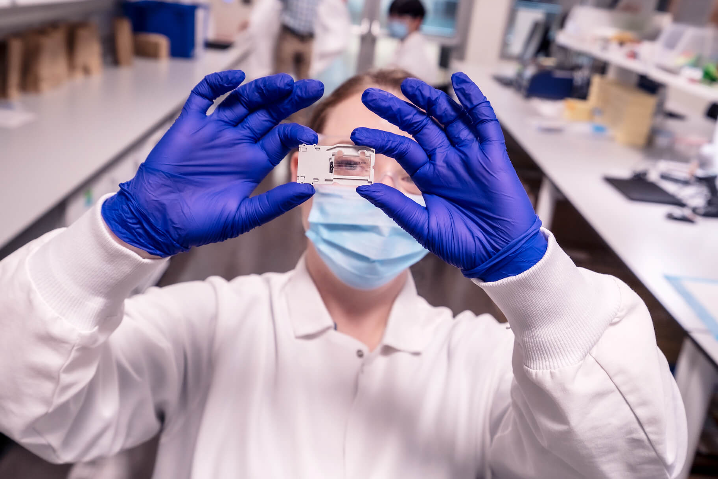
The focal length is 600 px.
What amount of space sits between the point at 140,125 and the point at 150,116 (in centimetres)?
17

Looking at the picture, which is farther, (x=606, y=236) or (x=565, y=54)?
(x=565, y=54)

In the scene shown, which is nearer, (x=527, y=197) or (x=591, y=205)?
(x=527, y=197)

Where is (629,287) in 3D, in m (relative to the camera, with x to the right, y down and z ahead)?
(0.35, 0.06, 0.77)

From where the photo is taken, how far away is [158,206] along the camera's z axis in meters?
0.72

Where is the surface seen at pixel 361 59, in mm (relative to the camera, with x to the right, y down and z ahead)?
(24, -1747, 5798)

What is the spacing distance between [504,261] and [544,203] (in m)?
1.68

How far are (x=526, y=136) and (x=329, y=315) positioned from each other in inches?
88.9

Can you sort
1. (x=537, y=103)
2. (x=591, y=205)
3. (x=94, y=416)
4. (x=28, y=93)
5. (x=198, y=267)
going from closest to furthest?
(x=94, y=416) → (x=198, y=267) → (x=591, y=205) → (x=28, y=93) → (x=537, y=103)

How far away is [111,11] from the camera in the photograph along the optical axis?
401 cm

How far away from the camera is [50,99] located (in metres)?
2.75

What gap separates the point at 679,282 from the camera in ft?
4.93

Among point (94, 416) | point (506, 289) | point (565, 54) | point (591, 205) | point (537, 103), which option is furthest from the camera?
point (565, 54)

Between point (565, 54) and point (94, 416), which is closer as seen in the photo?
point (94, 416)

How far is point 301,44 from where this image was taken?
3.97 metres

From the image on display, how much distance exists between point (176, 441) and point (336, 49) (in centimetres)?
339

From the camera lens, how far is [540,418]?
0.74 m

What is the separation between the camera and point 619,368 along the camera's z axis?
712 millimetres

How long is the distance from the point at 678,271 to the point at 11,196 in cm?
178

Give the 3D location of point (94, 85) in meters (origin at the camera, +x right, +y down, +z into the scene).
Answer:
(-1.39, -0.81, 3.13)

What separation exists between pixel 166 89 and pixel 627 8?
2.71 meters

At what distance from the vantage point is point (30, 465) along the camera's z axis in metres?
1.20

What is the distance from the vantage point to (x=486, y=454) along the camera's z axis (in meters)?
0.97
